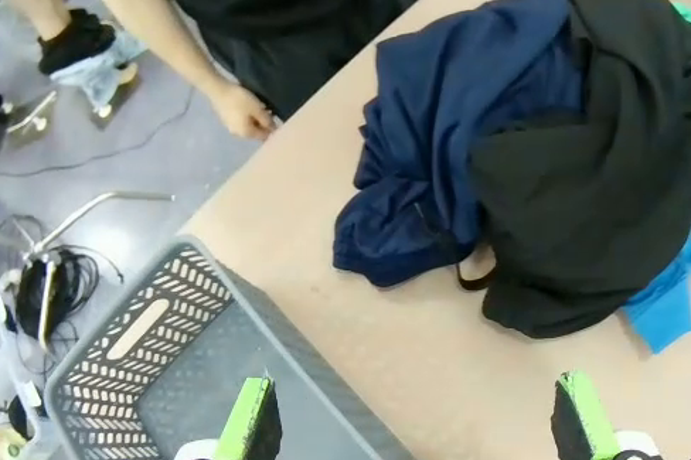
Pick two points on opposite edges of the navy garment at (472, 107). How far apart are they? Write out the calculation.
True span ≈ 24.5 cm
Edge pixels: (434, 268), (498, 0)
Span in the image = √((498 - 434)² + (268 - 0)²) = 276 px
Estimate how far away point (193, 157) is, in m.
1.69
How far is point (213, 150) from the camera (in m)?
1.68
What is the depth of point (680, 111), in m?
0.34
